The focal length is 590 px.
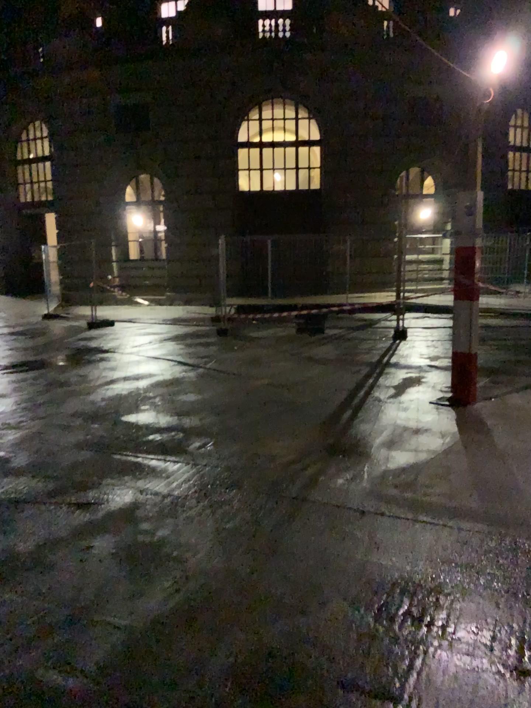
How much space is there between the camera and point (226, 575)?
2613 mm

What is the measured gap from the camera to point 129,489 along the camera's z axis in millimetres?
3570

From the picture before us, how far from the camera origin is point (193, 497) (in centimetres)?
346

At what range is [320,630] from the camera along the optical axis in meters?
2.22

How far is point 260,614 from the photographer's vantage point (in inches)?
91.5

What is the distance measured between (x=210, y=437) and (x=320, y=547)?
6.27 ft

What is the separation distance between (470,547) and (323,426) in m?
2.13

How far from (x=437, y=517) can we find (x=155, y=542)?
58.9 inches

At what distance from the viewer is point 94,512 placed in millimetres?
3264

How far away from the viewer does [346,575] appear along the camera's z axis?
2.60 m

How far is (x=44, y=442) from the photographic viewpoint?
4449 mm

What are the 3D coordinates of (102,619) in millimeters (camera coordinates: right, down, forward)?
(-625, 1053, 2273)

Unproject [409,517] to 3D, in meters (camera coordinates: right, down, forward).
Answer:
(0.78, 0.92, 3.18)

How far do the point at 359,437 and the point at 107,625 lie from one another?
8.93ft

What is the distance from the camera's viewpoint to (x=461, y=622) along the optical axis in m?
2.27

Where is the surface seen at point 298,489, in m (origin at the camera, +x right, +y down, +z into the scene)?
(0.21, 0.87, 3.58)

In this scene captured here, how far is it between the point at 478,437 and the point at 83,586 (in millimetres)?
3214
